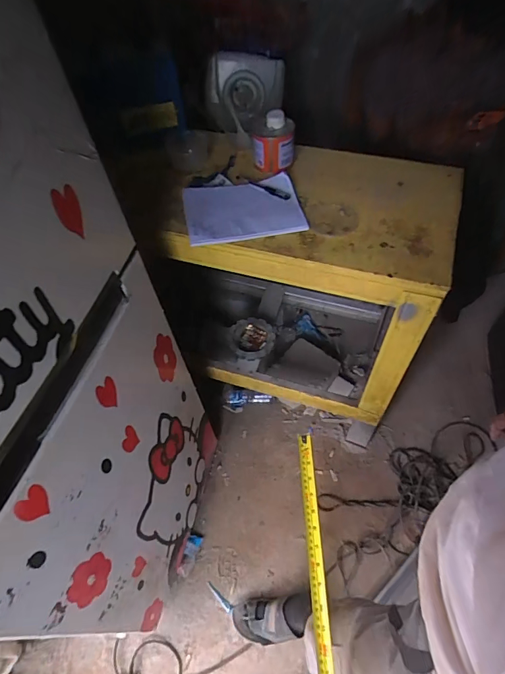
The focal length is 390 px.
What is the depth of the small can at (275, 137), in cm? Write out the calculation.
Edges: (273, 109), (272, 174)
Physical span across the view ≈ 15.2 cm
Span in pixels = √((273 - 272)² + (174 - 109)²) = 65 px
Distance = focal length × physical span / span in pixels = 390 × 15.2 / 65 = 91.2 cm
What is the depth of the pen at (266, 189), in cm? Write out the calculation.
Edges: (248, 182), (290, 197)
Physical span across the view ≈ 10.1 cm
Span in pixels = √((290 - 248)² + (197 - 182)²) = 45 px
Distance = focal length × physical span / span in pixels = 390 × 10.1 / 45 = 87.5 cm
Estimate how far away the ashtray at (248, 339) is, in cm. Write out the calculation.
Edges: (226, 338), (275, 338)
Physical span across the view ≈ 16.0 cm
Span in pixels = 275 - 226 = 49 px
Distance = focal length × physical span / span in pixels = 390 × 16.0 / 49 = 127.3 cm
